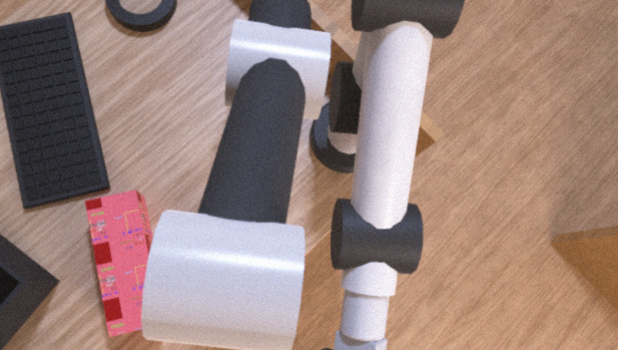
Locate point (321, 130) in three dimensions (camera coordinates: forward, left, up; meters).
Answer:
(0.821, -0.018, 0.070)

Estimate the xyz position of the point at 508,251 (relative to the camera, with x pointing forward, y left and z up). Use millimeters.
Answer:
(1726, -657, -252)

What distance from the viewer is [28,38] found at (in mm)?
811

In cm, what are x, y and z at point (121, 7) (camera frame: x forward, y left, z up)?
(83.3, 30.5, 27.2)

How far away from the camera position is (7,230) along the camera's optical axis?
30.17 inches

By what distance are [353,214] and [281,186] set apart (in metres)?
0.303

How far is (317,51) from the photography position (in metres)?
0.427

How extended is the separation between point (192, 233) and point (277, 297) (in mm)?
58

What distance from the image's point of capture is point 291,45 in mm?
426

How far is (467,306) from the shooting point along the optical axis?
1.673 m

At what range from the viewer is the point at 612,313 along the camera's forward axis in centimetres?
172.7

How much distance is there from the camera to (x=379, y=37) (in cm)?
55.5

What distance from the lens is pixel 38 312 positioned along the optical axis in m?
0.749

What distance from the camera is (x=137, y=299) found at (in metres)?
0.704
